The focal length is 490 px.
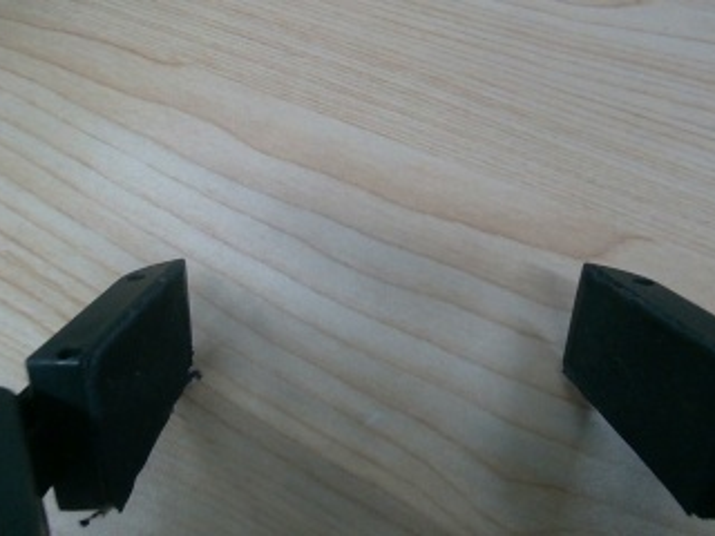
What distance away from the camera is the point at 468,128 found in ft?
0.456

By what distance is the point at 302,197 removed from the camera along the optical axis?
4.93 inches

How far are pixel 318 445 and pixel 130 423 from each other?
0.041m

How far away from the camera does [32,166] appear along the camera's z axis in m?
0.126

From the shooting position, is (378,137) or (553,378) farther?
(378,137)

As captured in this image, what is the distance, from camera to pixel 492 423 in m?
0.102

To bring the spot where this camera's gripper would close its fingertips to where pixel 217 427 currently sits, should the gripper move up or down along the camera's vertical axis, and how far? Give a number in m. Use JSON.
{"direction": "down", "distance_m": 0.026}

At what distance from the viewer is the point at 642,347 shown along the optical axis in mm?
76

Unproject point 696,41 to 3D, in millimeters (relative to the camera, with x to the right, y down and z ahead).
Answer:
(108, -73, 160)

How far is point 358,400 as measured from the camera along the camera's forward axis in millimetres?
102

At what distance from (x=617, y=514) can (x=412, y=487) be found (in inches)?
1.54

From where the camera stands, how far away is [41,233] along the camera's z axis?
0.382 feet

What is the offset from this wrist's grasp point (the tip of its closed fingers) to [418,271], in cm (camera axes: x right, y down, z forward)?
(1.2, -0.6, 0.4)

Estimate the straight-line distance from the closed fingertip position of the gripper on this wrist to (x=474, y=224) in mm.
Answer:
34

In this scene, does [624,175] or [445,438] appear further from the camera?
[624,175]

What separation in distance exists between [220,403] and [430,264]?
2.26 inches

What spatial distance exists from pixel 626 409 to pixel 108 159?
0.431 ft

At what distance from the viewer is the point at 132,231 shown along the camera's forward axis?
0.118 metres

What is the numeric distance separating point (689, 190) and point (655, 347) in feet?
0.262

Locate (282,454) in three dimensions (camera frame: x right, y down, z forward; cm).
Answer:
(-1.5, 3.7, 9.6)

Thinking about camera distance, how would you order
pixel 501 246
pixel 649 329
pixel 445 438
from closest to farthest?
pixel 649 329 < pixel 445 438 < pixel 501 246

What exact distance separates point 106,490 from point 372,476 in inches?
1.98

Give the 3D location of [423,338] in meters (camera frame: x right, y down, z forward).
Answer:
(0.015, 0.016, 0.109)

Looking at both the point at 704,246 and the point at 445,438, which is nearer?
the point at 445,438

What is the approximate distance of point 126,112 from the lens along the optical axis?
136mm

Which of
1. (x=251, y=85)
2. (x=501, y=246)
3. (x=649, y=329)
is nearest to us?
(x=649, y=329)

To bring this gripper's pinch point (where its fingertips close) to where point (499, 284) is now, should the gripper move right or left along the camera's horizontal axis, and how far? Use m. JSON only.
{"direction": "right", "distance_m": 0.031}
